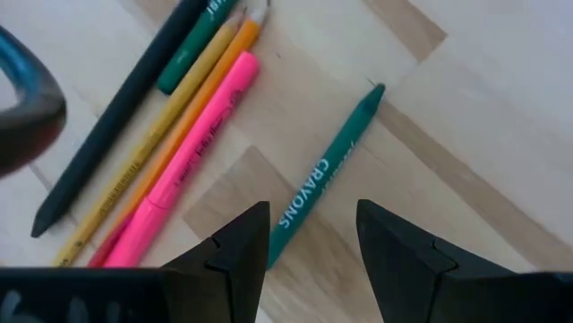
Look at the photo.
Would nudging the pink highlighter at pixel x=192, y=161 a little to the right in the camera's view make the gap between the pink highlighter at pixel x=192, y=161 and the gripper smaller or larger?

smaller

To nudge the pink highlighter at pixel x=192, y=161 with the gripper, which way should the gripper head, left or right, from the camera's view?

left

